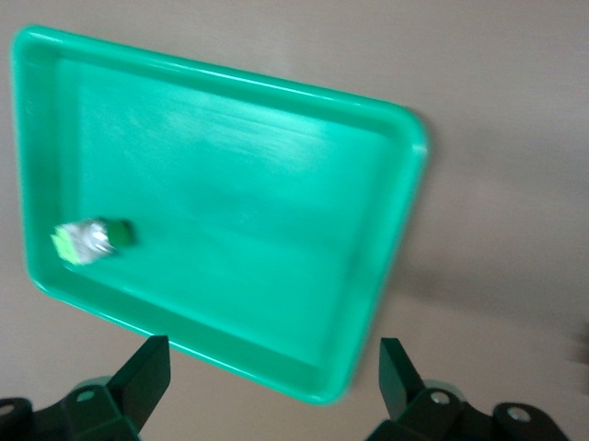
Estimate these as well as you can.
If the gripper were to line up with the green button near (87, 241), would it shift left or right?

Left

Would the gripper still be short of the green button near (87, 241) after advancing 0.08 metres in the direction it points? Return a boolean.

True

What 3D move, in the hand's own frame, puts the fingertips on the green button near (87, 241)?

Left by 0.181 metres, then up by 0.033 metres, then forward by 0.162 metres

